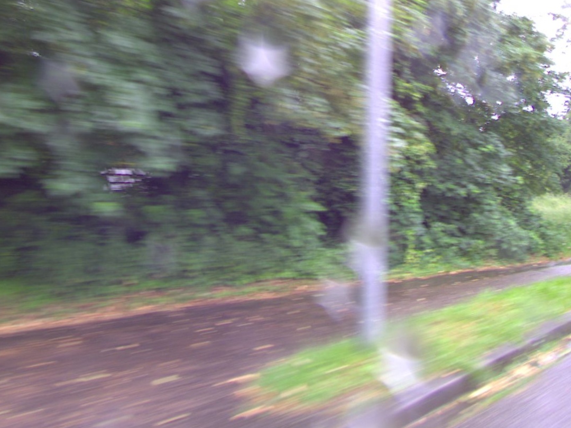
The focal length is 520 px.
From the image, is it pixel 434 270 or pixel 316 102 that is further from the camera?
pixel 434 270

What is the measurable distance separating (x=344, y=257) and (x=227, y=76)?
4.20 meters

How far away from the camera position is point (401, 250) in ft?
43.1

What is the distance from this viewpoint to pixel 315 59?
22.1 ft

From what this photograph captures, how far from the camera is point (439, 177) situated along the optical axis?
1443cm

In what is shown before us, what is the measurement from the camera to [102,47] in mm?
6164

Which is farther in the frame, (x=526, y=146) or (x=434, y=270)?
(x=526, y=146)

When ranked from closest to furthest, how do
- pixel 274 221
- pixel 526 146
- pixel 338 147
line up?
pixel 274 221 < pixel 338 147 < pixel 526 146

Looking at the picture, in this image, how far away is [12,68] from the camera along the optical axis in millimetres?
6364

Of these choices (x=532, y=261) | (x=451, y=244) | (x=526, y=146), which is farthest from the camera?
(x=526, y=146)

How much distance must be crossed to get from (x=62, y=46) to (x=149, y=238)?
2.99 metres

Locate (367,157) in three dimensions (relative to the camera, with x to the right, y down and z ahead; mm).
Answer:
(657, -446, 4308)

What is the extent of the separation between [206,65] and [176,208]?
2.64 m

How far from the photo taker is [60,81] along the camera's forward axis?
6369 millimetres

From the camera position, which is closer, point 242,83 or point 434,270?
point 242,83

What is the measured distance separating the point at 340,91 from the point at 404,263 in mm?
6216

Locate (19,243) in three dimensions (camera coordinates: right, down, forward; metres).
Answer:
(-4.25, 0.46, 8.13)

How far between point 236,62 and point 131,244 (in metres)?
3.35

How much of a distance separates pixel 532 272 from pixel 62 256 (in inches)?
464

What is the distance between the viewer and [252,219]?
10.6 metres

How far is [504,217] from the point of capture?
16.5 m

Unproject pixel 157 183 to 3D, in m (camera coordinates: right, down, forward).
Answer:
(-2.42, -0.56, 9.71)

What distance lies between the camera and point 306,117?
23.1 feet
